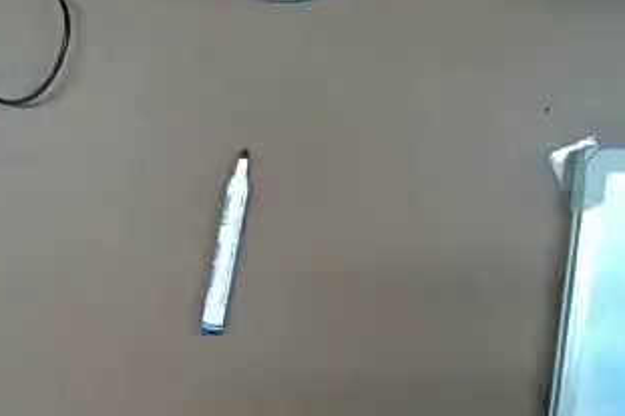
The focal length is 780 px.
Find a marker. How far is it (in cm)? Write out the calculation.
Pixel: (240, 183)
Edge pixels: (210, 335), (244, 151)
Span in pixels = sqrt((244 - 210)^2 + (335 - 151)^2) = 187 px
Actual span ≈ 13.6 cm
Distance from the camera = focal length * actual span / span in pixels = 780 * 13.6 / 187 = 56.7 cm
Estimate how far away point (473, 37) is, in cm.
56.0
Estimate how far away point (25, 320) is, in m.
0.58
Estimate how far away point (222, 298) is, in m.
0.58
